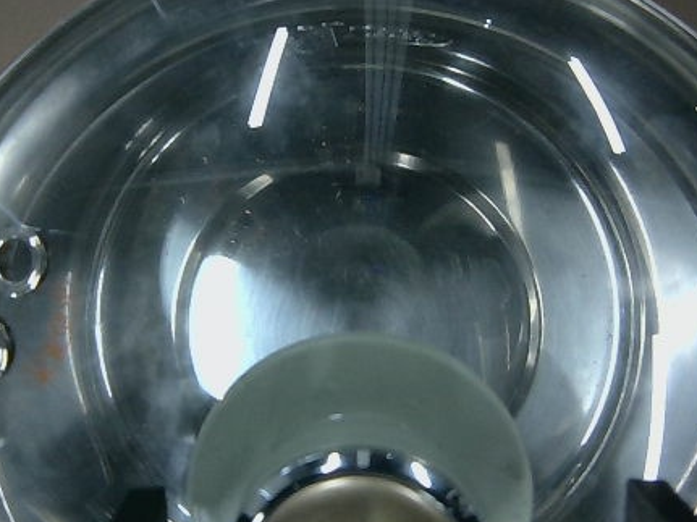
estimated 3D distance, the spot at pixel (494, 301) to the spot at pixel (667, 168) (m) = 0.097
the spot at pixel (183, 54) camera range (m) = 0.190
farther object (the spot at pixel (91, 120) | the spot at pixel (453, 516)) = spot at pixel (91, 120)
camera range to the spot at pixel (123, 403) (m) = 0.262
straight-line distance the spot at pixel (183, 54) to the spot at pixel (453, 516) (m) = 0.129
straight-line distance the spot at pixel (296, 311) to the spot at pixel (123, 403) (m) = 0.069
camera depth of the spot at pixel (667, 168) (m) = 0.193
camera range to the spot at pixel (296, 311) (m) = 0.283
